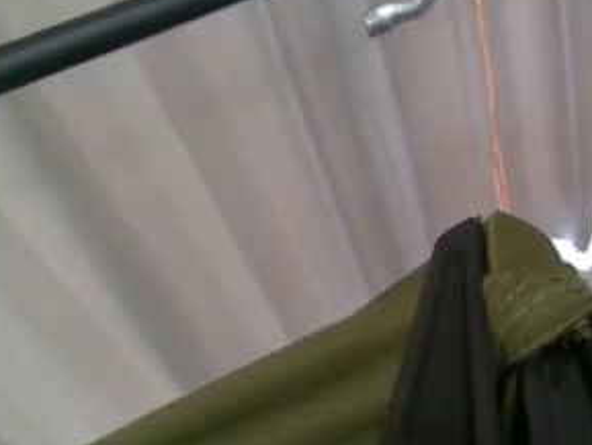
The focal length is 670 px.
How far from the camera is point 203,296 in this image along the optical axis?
134.9 cm

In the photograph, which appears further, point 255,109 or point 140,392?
point 140,392

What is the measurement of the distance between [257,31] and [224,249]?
417 millimetres

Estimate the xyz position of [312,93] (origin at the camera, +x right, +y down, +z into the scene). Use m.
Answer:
(0.033, -0.220, 1.167)

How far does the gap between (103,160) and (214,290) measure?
0.351 meters

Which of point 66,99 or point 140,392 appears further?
point 140,392

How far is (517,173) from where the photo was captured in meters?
1.425

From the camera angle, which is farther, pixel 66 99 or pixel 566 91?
pixel 566 91

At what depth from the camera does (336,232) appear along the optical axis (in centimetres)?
136.0

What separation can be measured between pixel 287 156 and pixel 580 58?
0.639 meters

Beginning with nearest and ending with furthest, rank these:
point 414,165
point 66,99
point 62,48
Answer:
point 62,48 → point 66,99 → point 414,165

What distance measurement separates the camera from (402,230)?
140.8 cm

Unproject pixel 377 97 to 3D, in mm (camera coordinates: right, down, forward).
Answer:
(151, -224, 1203)

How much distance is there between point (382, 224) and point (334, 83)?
1.134 feet

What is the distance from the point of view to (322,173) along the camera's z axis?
4.165 ft

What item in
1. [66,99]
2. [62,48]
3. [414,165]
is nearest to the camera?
[62,48]

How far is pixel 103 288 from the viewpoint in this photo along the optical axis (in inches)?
48.77

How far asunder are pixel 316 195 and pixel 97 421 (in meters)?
0.627

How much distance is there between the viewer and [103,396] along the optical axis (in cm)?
137.4

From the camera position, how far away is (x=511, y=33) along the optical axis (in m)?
1.216

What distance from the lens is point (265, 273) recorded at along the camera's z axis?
4.475 feet

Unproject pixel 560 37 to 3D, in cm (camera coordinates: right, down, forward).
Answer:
(52.0, -36.7, 125.5)

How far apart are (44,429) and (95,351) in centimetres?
20.5
